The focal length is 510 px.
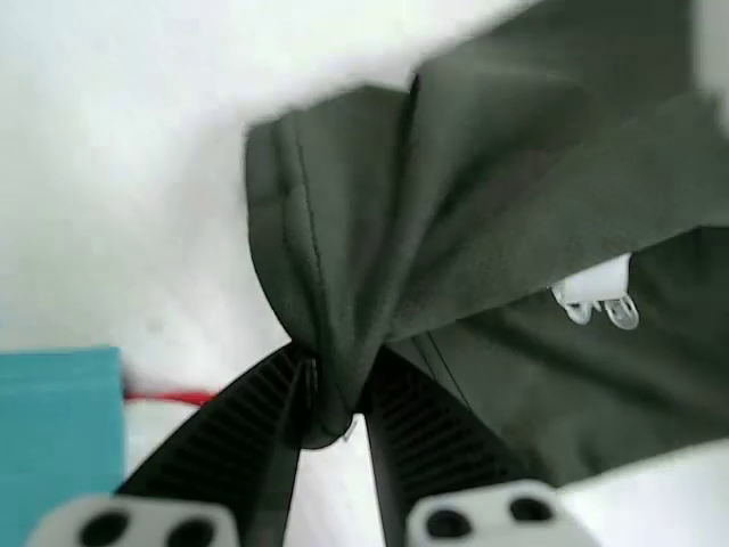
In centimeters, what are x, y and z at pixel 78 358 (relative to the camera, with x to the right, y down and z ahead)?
(-10.4, 3.1, 18.9)

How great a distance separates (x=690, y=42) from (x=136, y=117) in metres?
0.206

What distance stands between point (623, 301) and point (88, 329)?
0.724ft

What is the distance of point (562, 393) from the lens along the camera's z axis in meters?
0.203

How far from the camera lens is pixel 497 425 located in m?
0.204

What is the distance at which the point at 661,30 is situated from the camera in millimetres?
176

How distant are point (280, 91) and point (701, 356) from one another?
0.616ft

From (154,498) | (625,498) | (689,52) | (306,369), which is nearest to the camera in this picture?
(154,498)

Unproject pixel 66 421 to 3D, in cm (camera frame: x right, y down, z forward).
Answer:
(-10.3, 5.1, 17.9)

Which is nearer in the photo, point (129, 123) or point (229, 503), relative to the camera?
point (229, 503)

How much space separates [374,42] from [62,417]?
0.173 meters

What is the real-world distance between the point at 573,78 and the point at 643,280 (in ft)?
0.257

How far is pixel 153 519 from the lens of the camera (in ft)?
0.232

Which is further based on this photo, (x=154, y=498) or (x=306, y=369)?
(x=306, y=369)

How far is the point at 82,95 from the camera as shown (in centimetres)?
20.5

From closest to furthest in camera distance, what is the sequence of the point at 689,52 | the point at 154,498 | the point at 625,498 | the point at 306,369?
the point at 154,498 → the point at 306,369 → the point at 689,52 → the point at 625,498

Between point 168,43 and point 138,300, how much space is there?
104 mm

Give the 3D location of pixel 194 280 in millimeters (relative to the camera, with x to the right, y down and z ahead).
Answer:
(-71, 4, 216)

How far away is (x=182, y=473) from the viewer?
84 mm

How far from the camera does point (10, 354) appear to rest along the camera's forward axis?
0.181 m

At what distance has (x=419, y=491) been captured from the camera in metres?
0.082

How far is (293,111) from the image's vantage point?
0.645 feet
